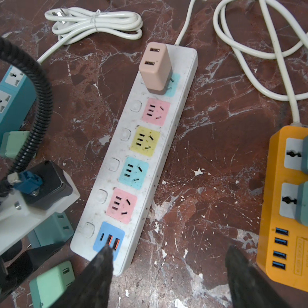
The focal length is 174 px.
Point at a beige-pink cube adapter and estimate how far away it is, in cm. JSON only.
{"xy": [155, 68], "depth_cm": 20.4}
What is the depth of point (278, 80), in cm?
24.9
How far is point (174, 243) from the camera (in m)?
0.230
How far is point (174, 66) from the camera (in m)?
0.252
